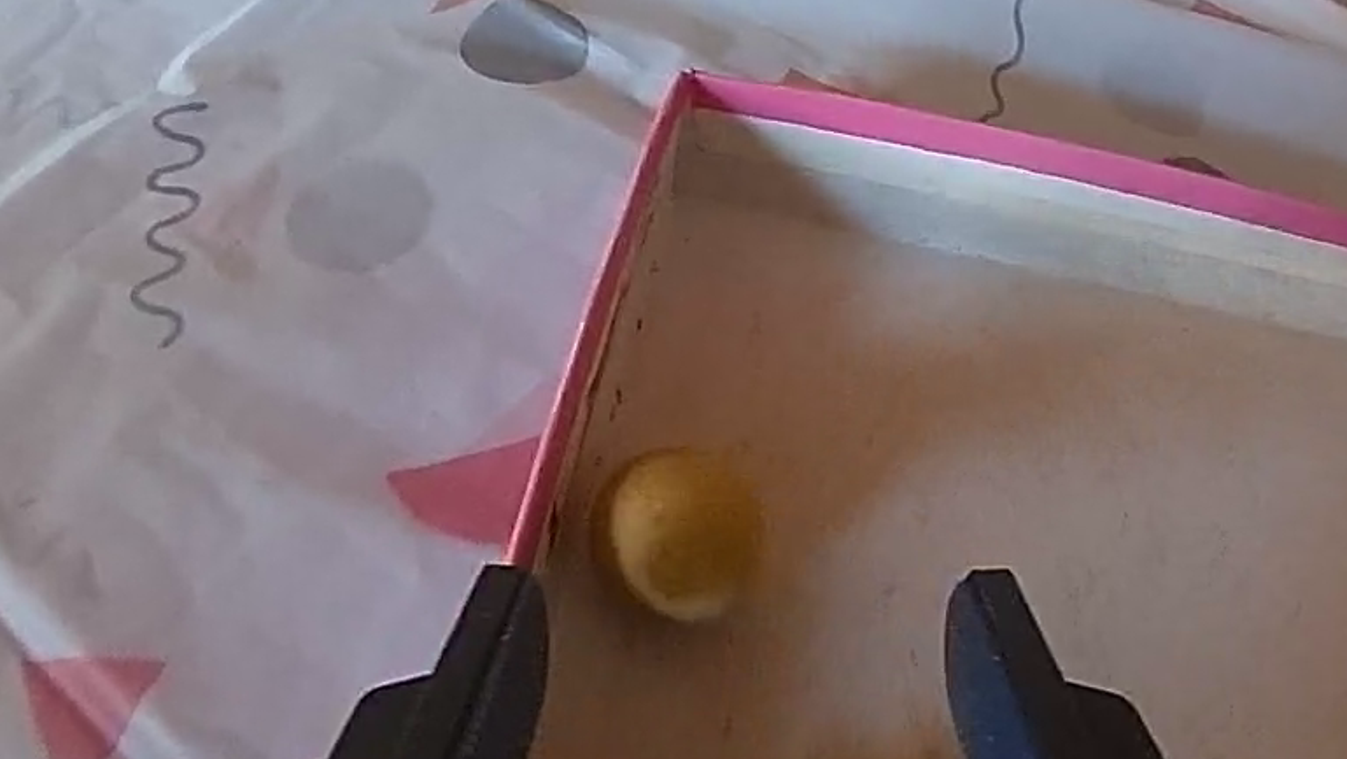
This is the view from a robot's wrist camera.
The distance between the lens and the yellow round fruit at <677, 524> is 0.15 metres.
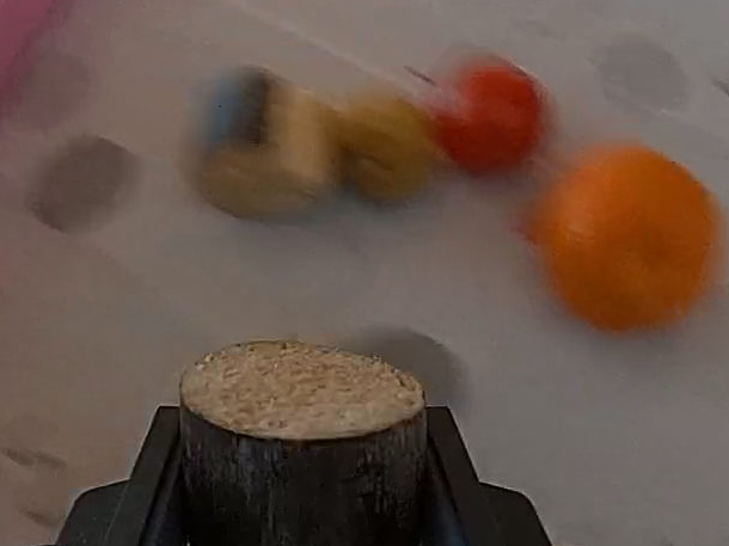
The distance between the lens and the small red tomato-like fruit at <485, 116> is 0.17 metres.
